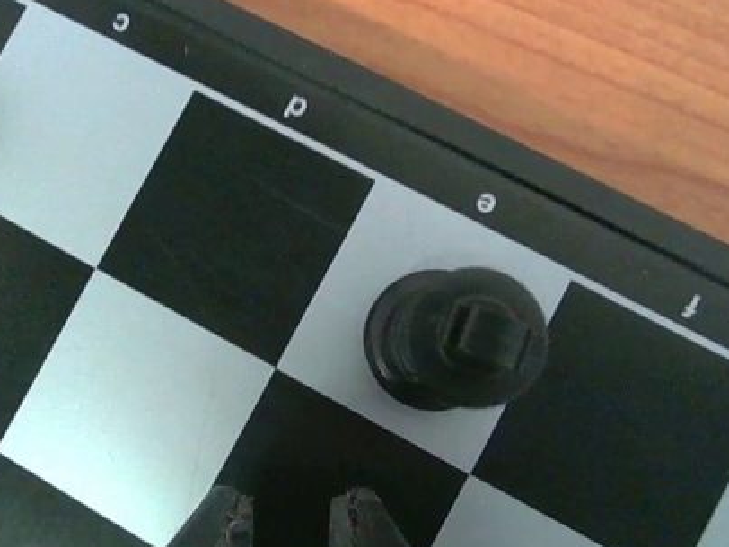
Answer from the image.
**Distance of the surface at (417, 31) from the lens (metres)?**
Approximately 0.125 metres

**The surface at (99, 174) from the surface at (661, 422), distance (metres)?**
Approximately 0.090 metres

**The surface at (534, 546) is how far from the surface at (8, 241) (metres)?**
Approximately 0.090 metres

**If you measured straight from the surface at (133, 83) to the surface at (417, 31) with a ruler, what would you get (metres)?**
Approximately 0.051 metres

**I'm checking: the surface at (534, 546) further than 0.08 metres from the camera? Answer yes or no.**
Yes

